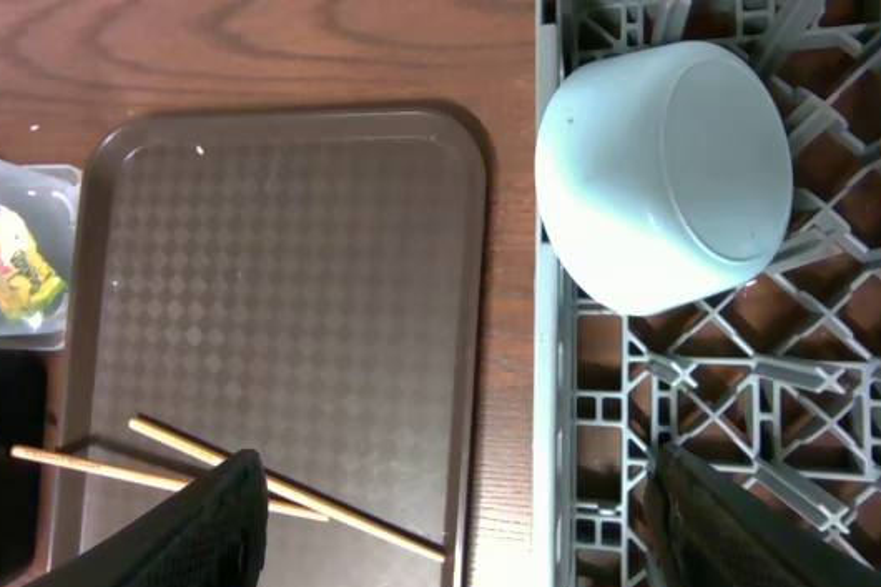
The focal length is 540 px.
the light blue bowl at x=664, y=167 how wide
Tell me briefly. Around 11cm, I'd say.
